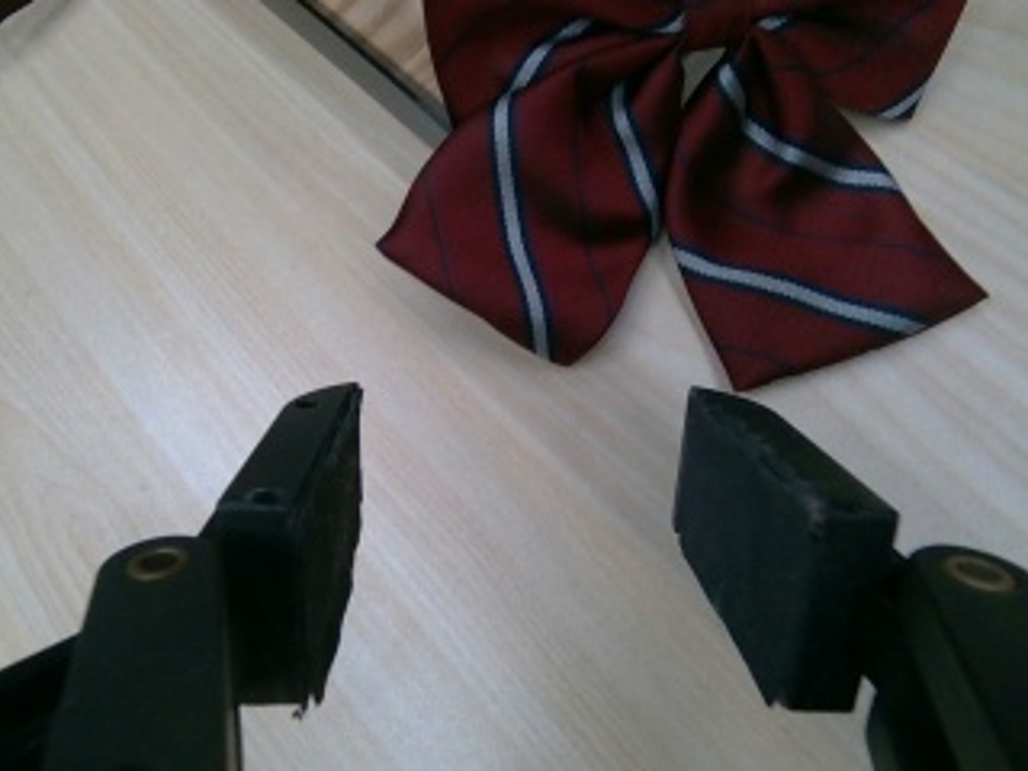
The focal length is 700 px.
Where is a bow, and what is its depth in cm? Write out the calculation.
Pixel: (586, 162)
Endpoints: (409, 194), (901, 194)
Apparent span = 901 - 409 = 492 px
True span ≈ 12.6 cm
Depth = focal length · true span / apparent span = 700 · 12.6 / 492 = 17.9 cm
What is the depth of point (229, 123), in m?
0.229
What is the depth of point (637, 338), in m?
0.189
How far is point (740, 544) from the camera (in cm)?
8.3
